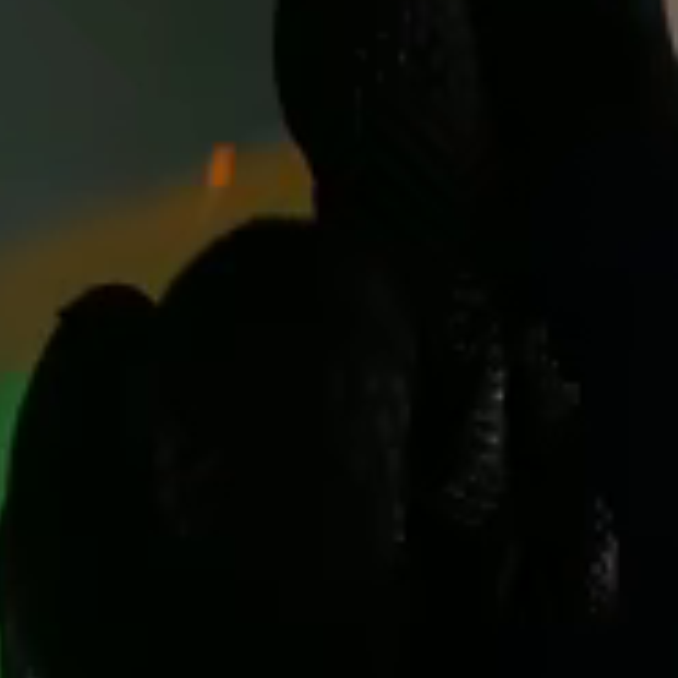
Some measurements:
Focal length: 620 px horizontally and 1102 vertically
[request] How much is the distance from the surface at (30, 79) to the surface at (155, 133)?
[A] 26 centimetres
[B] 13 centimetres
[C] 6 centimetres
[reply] [C] 6 centimetres
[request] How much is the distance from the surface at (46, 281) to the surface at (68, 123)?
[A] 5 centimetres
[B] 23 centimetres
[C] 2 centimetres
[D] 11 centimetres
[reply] [D] 11 centimetres
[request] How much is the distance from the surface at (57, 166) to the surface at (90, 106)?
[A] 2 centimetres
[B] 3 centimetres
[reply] [B] 3 centimetres
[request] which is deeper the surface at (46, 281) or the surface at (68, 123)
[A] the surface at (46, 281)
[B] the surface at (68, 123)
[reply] [A] the surface at (46, 281)
